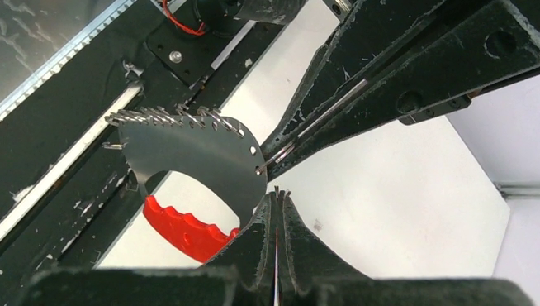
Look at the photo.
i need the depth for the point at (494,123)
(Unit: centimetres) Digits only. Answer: 74.2
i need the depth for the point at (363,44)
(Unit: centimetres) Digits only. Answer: 11.9
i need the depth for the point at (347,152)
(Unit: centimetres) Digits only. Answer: 56.6
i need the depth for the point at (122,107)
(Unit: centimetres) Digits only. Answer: 39.0
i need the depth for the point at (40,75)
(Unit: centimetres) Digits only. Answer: 35.0
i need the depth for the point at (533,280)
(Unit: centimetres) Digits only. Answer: 70.1
